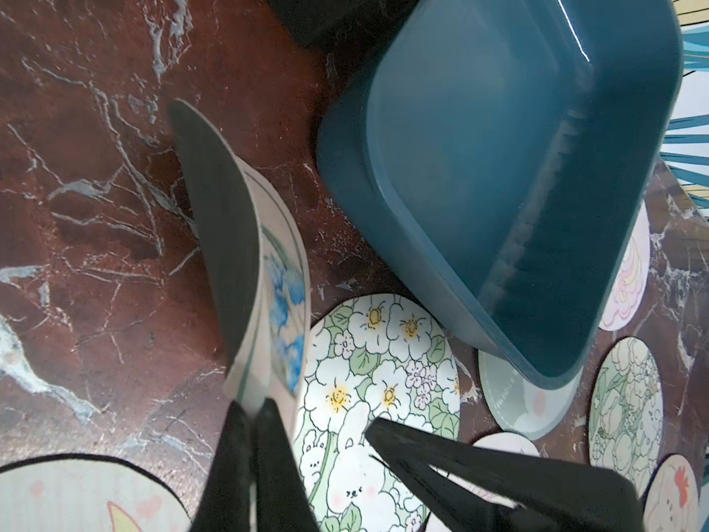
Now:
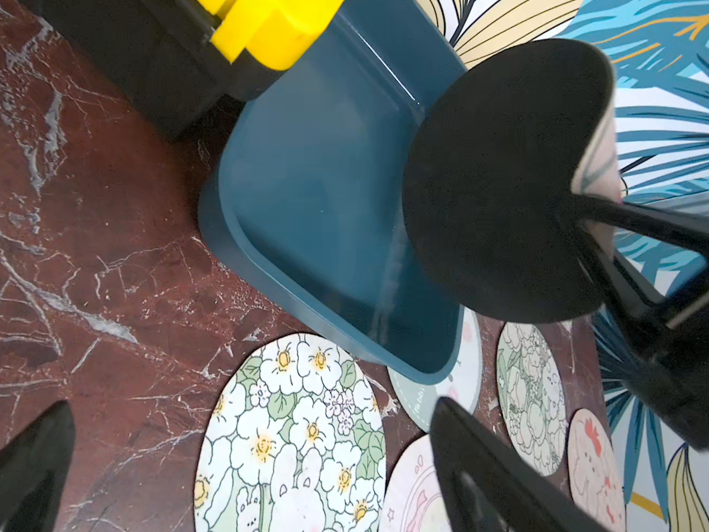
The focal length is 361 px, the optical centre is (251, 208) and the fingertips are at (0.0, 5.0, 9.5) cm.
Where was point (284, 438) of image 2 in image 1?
[360, 395]
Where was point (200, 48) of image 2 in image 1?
out of view
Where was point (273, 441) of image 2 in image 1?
[349, 394]
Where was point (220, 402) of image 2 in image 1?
[304, 342]
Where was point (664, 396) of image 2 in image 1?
out of view
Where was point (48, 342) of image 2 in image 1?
[151, 238]
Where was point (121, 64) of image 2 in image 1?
out of view
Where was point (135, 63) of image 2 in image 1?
out of view
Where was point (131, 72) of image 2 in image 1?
out of view
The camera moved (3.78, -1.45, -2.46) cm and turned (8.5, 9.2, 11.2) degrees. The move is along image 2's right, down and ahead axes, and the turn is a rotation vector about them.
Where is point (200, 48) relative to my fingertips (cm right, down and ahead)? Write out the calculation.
Same point in image 1: out of view, so can't triangulate
Depth: about 16.9 cm
Right of the camera: about -2.4 cm
Down from the camera: about -7.0 cm
From the fingertips = (right, down, depth) - fingertips = (-2.4, -7.0, 16.9) - (0.0, 5.0, 9.5) = (-2.4, -12.0, 7.4) cm
Between the fingers? no
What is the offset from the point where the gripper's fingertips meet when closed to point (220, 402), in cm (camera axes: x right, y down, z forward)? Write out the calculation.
Same point in image 1: (304, 342)
Lens distortion: small
Without the rotation = (304, 342) rotated by (-8.5, -9.2, -11.2) degrees = (279, 396)
Parallax in x = 279 - 220 = 59 px
Pixels from centre = 279 - 251 = 28 px
Depth = (focal length * move right - pixels from centre * move ahead) / parallax = (361 * 3.78 - 28 * (-2.46)) / 59 = (1364.58 - (-68.88)) / 59 = 1433.46 / 59 = 24.3 cm
Right of the camera: about -2.1 cm
Down from the camera: about 12.3 cm
From the fingertips = (right, down, depth) - fingertips = (-2.1, 12.3, 24.3) - (0.0, 5.0, 9.5) = (-2.1, 7.3, 14.8) cm
Between the fingers? no
